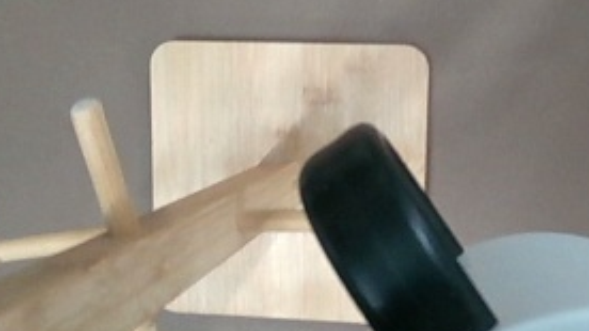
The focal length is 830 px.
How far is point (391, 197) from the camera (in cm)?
12.0
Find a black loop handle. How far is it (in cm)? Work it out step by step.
Position in the image: (393, 253)
Endpoints: (342, 278), (439, 216)
Span in pixels = √((439 − 342)² + (278 − 216)²) = 115 px
Real span ≈ 1.7 cm
Distance = focal length × real span / span in pixels = 830 × 1.7 / 115 = 12.3 cm
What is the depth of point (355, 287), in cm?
12.1
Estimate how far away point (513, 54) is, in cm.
46.5
